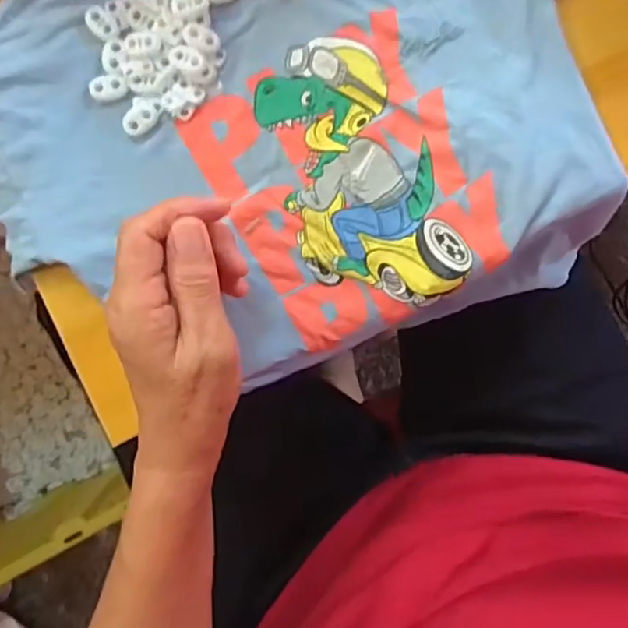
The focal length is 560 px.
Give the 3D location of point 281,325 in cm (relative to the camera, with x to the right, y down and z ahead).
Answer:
(-1.8, 0.4, 34.8)

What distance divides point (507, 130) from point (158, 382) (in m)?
0.244

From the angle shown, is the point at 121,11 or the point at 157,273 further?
the point at 121,11

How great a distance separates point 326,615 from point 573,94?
36.3 cm

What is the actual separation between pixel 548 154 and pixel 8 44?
33.5 centimetres

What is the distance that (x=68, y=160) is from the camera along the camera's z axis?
1.117 feet

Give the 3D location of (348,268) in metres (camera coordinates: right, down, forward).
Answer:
(0.022, -0.030, 0.342)

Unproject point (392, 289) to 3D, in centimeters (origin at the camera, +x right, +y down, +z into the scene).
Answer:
(4.9, -1.7, 34.2)

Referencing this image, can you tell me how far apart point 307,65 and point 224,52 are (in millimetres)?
51

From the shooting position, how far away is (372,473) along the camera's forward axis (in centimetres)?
50.1

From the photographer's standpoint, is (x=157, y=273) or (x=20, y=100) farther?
(x=20, y=100)

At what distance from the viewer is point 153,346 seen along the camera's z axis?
0.895 ft

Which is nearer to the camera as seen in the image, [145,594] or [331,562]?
[145,594]

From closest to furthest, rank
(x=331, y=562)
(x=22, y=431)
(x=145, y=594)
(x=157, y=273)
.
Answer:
1. (x=157, y=273)
2. (x=145, y=594)
3. (x=331, y=562)
4. (x=22, y=431)

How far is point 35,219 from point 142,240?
0.109 meters

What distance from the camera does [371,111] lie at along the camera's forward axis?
336 mm

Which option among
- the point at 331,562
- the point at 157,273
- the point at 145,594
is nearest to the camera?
the point at 157,273

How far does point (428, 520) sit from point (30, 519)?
26.98 inches

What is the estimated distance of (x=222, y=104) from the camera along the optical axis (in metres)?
0.341

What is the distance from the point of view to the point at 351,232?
340 millimetres

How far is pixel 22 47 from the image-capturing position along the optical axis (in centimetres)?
33.6

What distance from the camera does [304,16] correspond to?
1.093ft

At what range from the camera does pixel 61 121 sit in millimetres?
341
